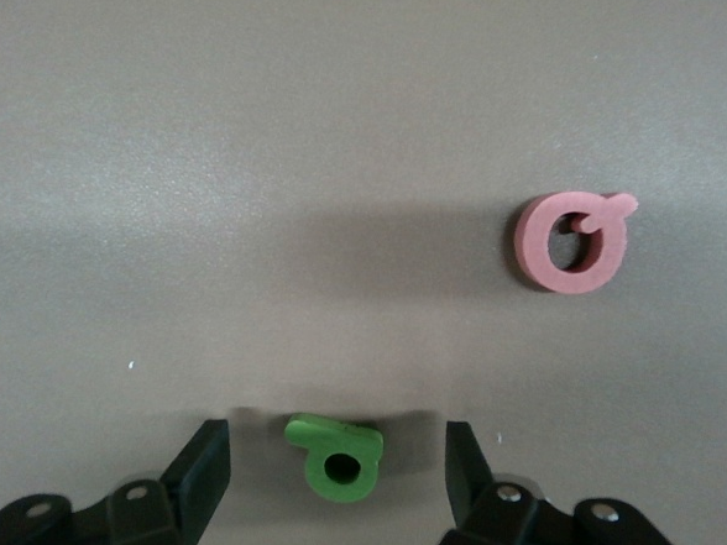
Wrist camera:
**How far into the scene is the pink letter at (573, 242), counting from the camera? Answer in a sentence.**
The camera is 6.1 inches from the pink letter at (573, 242).

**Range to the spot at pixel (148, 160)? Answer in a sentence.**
That's 6.0 inches.

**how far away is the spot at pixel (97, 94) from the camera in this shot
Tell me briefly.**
5.9 inches from the camera.

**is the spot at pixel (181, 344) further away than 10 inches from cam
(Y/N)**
N

